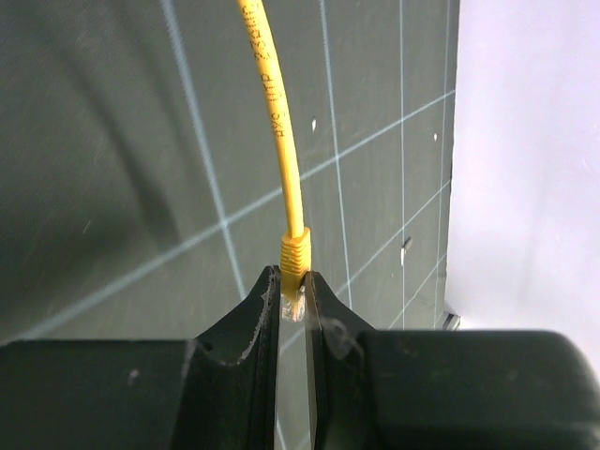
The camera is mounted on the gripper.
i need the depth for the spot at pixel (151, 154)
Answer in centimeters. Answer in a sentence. Along the camera's viewing axis, the spot at pixel (151, 154) is 14.8 centimeters out.
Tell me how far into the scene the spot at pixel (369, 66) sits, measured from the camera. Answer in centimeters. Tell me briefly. The depth of the spot at pixel (369, 66) is 25.8 centimeters.
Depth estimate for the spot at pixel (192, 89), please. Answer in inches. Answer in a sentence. From the viewpoint of this photo, the spot at pixel (192, 89) is 6.1 inches away.
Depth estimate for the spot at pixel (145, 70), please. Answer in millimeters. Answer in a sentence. The spot at pixel (145, 70) lies at roughly 139 millimeters from the camera.
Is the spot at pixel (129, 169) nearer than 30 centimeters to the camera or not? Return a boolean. True
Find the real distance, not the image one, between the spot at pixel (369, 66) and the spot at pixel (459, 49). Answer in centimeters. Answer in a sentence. The spot at pixel (459, 49) lies at a distance from the spot at pixel (369, 66) of about 24.3 centimeters.
